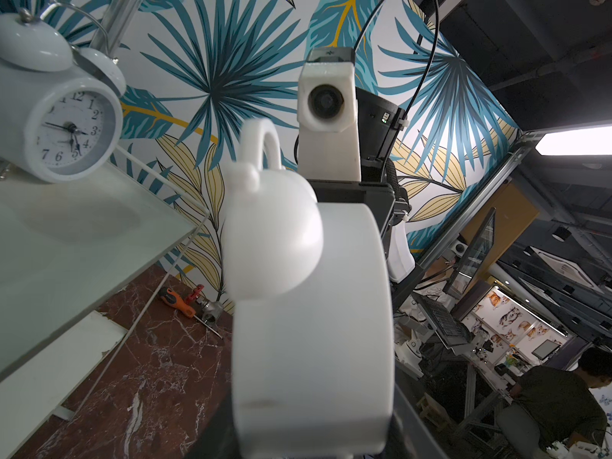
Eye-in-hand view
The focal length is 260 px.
(1) camera to the spot at <54, 377> distance pls
Give it in cm. Reply in plain English.
Solution: The distance between the lens and the spot at <54, 377> is 26.6 centimetres.
(2) How much distance separates the camera from the spot at <186, 124> in cm? Reply in plain English.
Solution: The depth of the spot at <186, 124> is 70.0 centimetres.
(3) What's the depth of the spot at <448, 246> in this frame in cm? Reply in plain English.
Solution: The z-distance from the camera to the spot at <448, 246> is 79.5 centimetres.
(4) In three-dimensional space, how far apart are the spot at <561, 56> and the spot at <59, 225> in cm? Reply in plain English.
Solution: The segment joining the spot at <561, 56> and the spot at <59, 225> has a length of 295.4 centimetres.
(5) How much distance separates the camera from the spot at <43, 54> in cm? Reply in plain English.
Solution: In camera coordinates, the spot at <43, 54> has a depth of 16.0 centimetres.
(6) Tell me the distance between the spot at <54, 377> and the spot at <43, 54>. Give it in cm. Reply in plain English.
Solution: A straight line from the spot at <54, 377> to the spot at <43, 54> would be 27.9 centimetres long.
(7) Camera-to-spot at <59, 225> range in cm? Reply in plain English.
Solution: The depth of the spot at <59, 225> is 18.7 centimetres.
(8) camera distance: the spot at <148, 64> less than the spot at <561, 56>? Yes or no?
Solution: Yes
